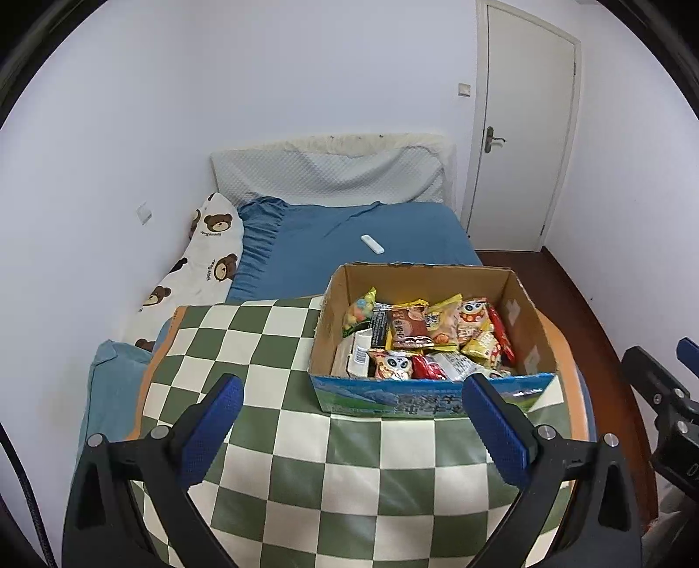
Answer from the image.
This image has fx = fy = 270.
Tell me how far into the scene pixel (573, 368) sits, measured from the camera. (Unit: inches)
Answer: 13.4 inches.
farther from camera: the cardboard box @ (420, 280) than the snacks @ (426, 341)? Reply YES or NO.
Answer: YES.
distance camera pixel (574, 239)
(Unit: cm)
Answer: 149.7 centimeters.
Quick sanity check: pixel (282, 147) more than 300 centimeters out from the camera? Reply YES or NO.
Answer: NO.
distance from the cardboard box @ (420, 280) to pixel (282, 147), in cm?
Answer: 132.6 centimeters.
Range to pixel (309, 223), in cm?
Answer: 143.7 centimeters.
